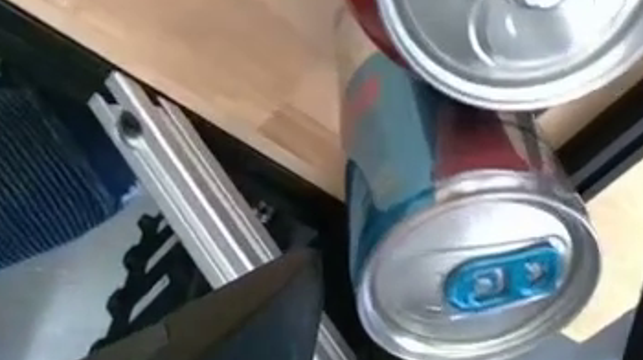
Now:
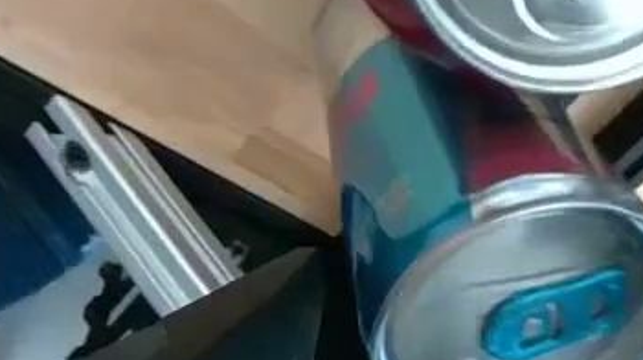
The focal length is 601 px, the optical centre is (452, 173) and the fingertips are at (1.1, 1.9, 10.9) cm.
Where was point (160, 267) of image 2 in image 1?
[197, 221]
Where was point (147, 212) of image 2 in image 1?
[188, 175]
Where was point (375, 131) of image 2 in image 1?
[372, 122]
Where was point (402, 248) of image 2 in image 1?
[384, 218]
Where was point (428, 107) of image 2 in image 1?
[418, 107]
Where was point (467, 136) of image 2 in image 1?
[441, 135]
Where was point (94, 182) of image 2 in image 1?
[143, 147]
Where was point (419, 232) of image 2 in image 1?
[398, 207]
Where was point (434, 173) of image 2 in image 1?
[413, 162]
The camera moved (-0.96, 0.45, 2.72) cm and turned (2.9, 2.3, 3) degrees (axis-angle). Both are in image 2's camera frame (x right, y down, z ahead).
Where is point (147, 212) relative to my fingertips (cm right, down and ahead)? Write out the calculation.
Match in image 1: (188, 175)
Lens distortion: small, but there's too little parallax to triangulate reliably
Depth by eye ≈ 18.1 cm
Right of the camera = (x - centre x) · depth / focal length = (147 - 452) · 18.1 / 601 = -9.2 cm
Down from the camera = (y - centre y) · depth / focal length = (212 - 173) · 18.1 / 601 = 1.2 cm
Offset = (right, down, depth) - fingertips = (-9.2, 1.2, 18.1) - (1.1, 1.9, 10.9) = (-10.3, -0.7, 7.2) cm
Between the fingers? no
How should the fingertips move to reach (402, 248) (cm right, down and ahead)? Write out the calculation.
Match in image 1: (384, 218)
Lens distortion: small
Corrected for the turn = (384, 218) rotated by (-2.9, -2.3, -3) degrees = (362, 253)
Parallax in x = 362 - 402 = -40 px
Pixels from centre = 362 - 452 = -90 px
Depth = (focal length · move right - pixels from centre · move ahead) / parallax = (601 · (-0.96) - (-90) · 2.72) / (-40) = (-576.96 - (-244.8)) / (-40) = -332.16 / (-40) = 8.3 cm
Right of the camera = (x - centre x) · depth / focal length = (402 - 452) · 8.3 / 601 = -0.7 cm
Down from the camera = (y - centre y) · depth / focal length = (248 - 173) · 8.3 / 601 = 1.0 cm
Offset = (right, down, depth) - fingertips = (-0.7, 1.0, 8.3) - (1.1, 1.9, 10.9) = (-1.8, -0.9, -2.6) cm
Between the fingers? maybe
